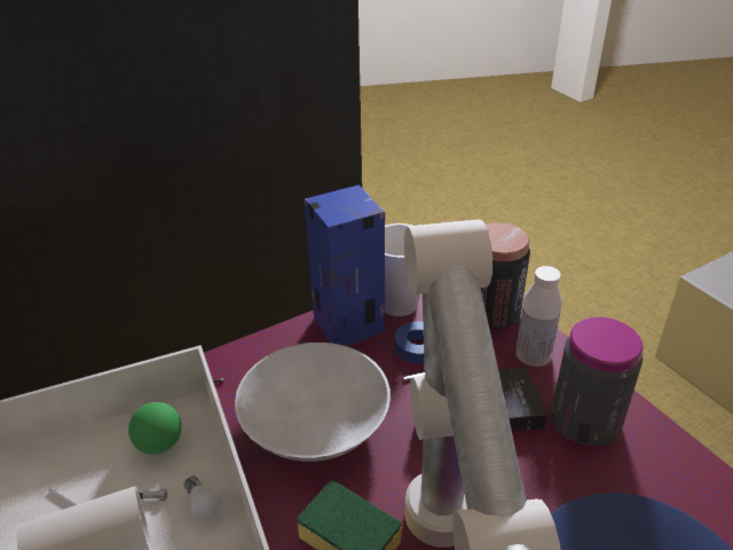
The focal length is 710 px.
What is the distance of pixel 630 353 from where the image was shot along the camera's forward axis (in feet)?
2.504

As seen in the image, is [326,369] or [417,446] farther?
[326,369]

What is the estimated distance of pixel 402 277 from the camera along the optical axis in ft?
3.196

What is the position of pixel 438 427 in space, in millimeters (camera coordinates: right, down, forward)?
(63, 136, 629)

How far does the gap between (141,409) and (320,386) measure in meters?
0.220

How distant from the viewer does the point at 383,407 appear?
833 millimetres

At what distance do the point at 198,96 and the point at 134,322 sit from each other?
435 millimetres

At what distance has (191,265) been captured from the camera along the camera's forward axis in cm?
130.1

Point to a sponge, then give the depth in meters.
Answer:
(346, 523), 0.719 meters

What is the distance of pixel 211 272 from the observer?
133.3 centimetres

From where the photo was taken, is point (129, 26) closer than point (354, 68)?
Yes

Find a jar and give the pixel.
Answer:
(597, 380)

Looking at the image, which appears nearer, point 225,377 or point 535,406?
point 535,406

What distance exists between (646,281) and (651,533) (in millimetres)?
1699

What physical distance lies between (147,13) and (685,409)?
160.2cm

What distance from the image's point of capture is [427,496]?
0.717 m

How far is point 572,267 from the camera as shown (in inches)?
93.05

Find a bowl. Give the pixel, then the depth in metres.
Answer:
(312, 401), 0.892 metres

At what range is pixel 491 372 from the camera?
548 mm

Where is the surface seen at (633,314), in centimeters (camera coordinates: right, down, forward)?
(81.8, 12.1, 216.9)
